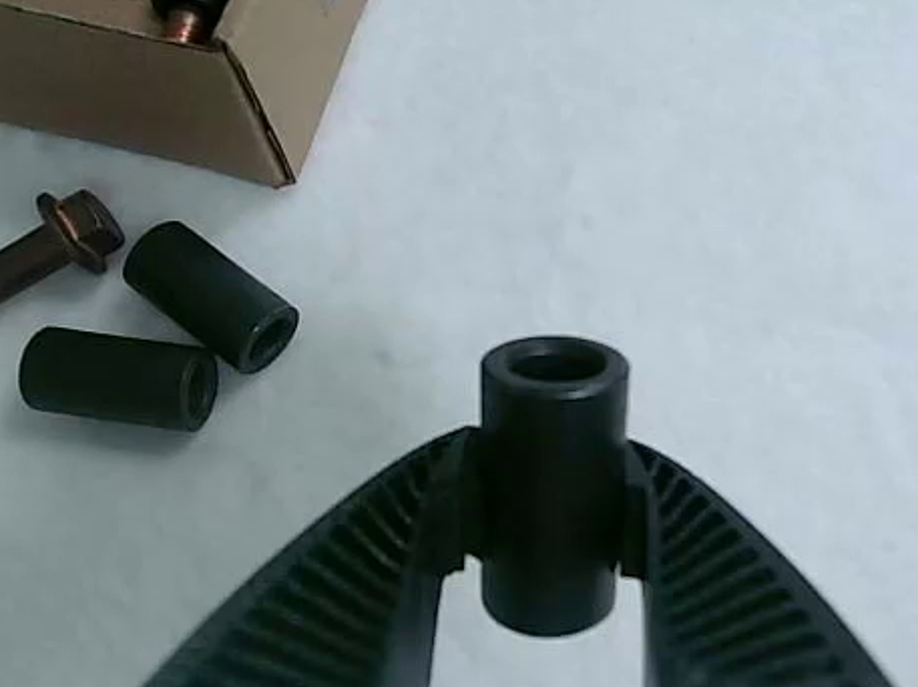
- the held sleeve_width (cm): 2.0
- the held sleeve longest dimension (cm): 4.3
